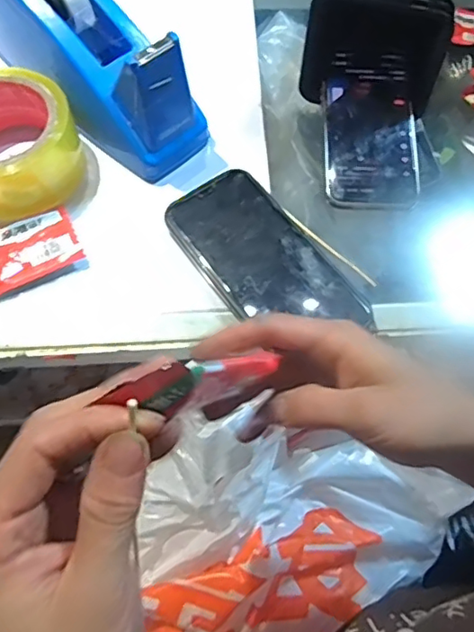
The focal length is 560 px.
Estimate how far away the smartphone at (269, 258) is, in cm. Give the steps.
Opposite edges: (240, 169), (370, 329)
True size across the line of sight: about 14.9 cm
Apparent size = sqrt((370 - 240)^2 + (329 - 169)^2) = 206 px
Distance = focal length * true size / apparent size = 560 * 14.9 / 206 = 40.5 cm
